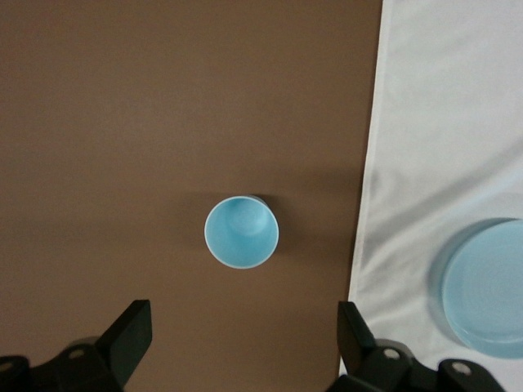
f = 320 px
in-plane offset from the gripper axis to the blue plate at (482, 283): right 29.2 cm; down 6.8 cm
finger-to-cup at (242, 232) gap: 24.0 cm
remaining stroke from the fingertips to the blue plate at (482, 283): 23.7 cm
